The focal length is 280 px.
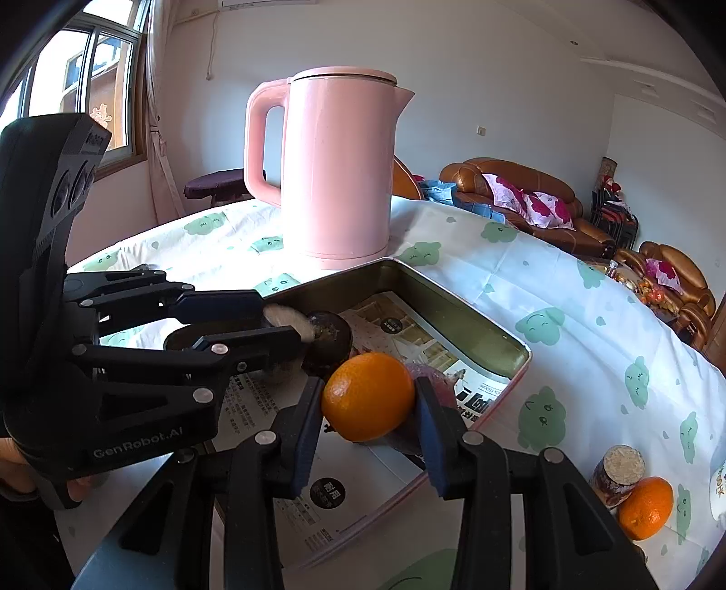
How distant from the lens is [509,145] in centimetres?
228.5

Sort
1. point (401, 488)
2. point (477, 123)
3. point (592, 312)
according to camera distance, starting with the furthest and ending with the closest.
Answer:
1. point (477, 123)
2. point (592, 312)
3. point (401, 488)

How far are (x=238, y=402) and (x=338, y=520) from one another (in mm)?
98

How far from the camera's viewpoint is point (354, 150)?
246 millimetres

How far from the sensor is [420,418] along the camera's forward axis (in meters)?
0.10

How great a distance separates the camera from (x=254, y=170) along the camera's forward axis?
302 millimetres

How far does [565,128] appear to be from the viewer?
2202mm

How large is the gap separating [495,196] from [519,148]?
1113 millimetres

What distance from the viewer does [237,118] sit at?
1.63 meters

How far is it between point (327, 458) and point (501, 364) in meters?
0.14

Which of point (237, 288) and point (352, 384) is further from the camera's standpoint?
point (237, 288)

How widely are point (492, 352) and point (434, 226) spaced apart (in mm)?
222

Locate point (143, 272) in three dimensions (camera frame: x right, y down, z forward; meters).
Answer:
(-0.135, -0.025, 0.127)

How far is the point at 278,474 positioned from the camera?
0.07 meters

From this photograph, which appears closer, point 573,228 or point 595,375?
point 595,375

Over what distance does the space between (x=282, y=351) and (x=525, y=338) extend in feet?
0.76

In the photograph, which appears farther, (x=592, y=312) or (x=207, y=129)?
(x=207, y=129)

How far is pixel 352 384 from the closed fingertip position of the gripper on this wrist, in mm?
28

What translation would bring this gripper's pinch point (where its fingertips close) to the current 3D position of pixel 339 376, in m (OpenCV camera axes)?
(-0.012, -0.011, -0.020)

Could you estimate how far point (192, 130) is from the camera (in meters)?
1.54

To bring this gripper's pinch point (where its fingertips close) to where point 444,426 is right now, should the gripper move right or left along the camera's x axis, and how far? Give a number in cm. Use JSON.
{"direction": "right", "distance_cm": 2.5}

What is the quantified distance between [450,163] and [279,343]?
9.090ft

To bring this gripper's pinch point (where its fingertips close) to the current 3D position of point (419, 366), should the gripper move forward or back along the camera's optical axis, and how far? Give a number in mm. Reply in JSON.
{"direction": "forward", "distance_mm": 22}

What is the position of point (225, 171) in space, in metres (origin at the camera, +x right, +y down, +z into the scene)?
(-1.097, -1.103, 1.770)

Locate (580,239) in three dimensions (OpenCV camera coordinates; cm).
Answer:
(211.0, -71.9, 207.9)

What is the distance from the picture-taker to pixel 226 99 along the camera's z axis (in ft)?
4.89

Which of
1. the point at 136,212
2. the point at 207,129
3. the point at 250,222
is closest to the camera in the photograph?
the point at 250,222
